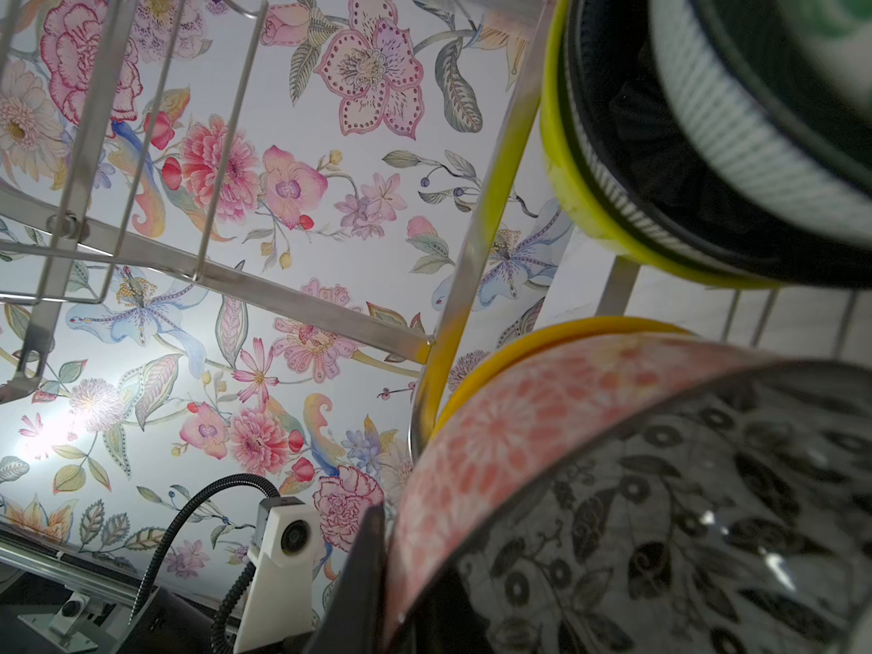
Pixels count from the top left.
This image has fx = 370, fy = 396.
The black-and-white floral ceramic bowl @ (803, 159) sits 10.2 cm from the gripper's fingertips.
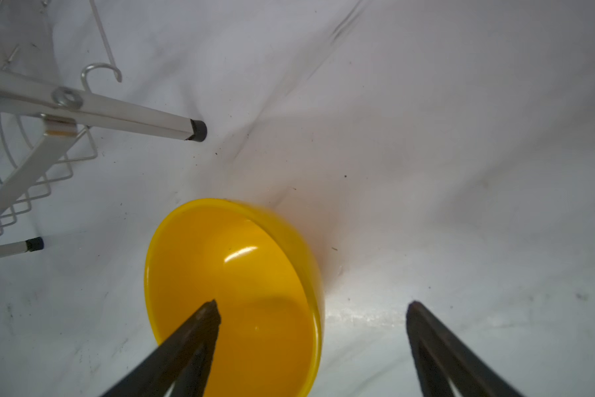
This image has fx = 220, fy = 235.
The orange-yellow bowl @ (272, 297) sits 7.4 cm from the gripper's fingertips.
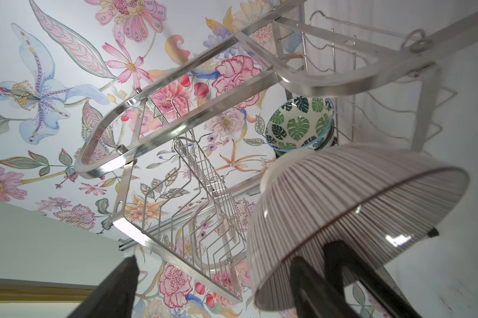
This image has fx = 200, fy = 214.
The leaf-print bowl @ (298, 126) sits 37.5 cm from the gripper's fingertips.
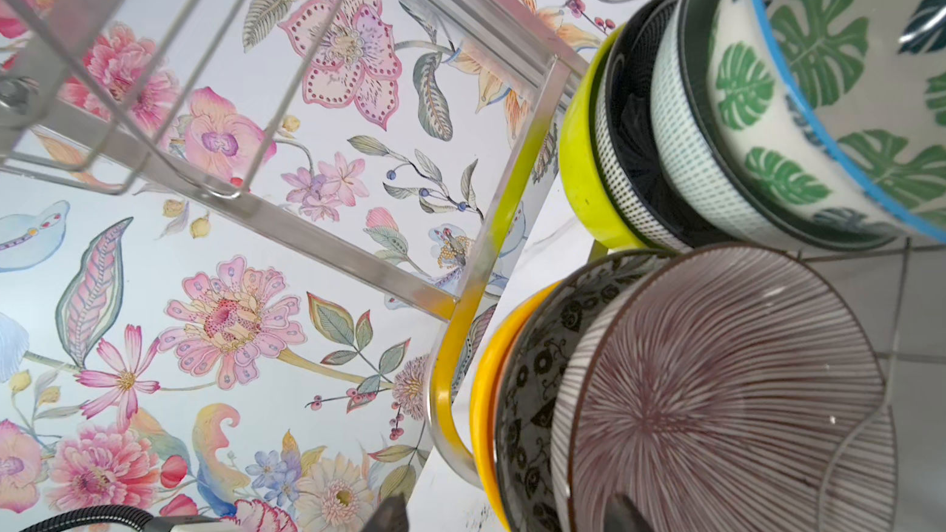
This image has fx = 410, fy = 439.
The leaf-print bowl @ (872, 62) sits 20.6 cm from the gripper's fingertips.
